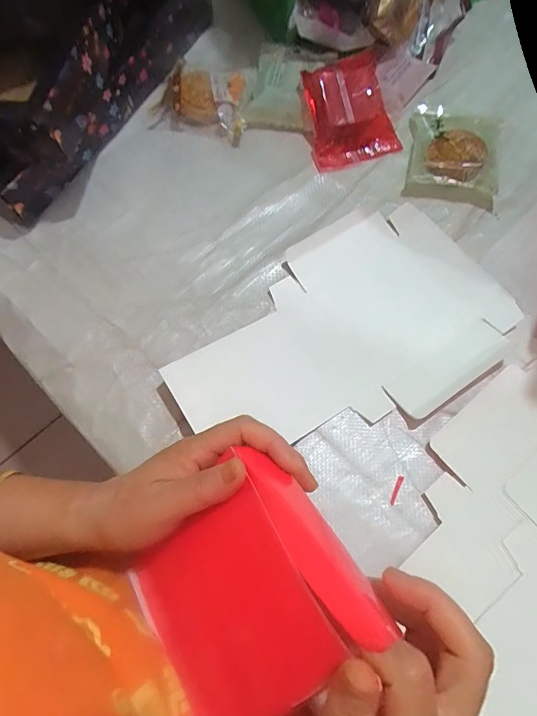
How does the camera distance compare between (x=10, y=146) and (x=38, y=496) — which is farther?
(x=10, y=146)

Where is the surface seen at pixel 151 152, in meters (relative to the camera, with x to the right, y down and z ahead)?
(-0.150, -0.262, 0.540)

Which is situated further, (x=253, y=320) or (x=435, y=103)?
(x=435, y=103)

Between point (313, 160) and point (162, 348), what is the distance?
0.289m

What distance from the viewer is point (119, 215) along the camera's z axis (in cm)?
51.1

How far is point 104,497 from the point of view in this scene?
274 millimetres

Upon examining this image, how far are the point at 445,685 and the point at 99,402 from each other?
350mm

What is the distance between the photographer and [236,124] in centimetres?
52.8

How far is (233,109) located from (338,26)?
0.164 meters

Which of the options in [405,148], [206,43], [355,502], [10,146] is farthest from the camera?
[206,43]

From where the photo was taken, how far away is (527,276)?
0.442 m

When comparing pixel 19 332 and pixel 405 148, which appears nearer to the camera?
pixel 19 332

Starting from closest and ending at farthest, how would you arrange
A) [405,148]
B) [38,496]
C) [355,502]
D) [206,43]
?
1. [38,496]
2. [355,502]
3. [405,148]
4. [206,43]

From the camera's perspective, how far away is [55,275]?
48.2cm

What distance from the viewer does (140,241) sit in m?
0.494

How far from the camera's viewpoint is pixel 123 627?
251 mm

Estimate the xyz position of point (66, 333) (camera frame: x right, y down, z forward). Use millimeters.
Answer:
(-213, -26, 447)

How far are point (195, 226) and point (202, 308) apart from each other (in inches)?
4.45

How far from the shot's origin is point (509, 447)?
382mm

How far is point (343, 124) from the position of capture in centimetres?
49.9

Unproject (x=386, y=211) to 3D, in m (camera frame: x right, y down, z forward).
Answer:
(0.133, -0.166, 0.479)

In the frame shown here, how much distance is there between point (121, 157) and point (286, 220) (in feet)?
0.757

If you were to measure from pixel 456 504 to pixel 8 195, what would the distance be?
1.829 feet
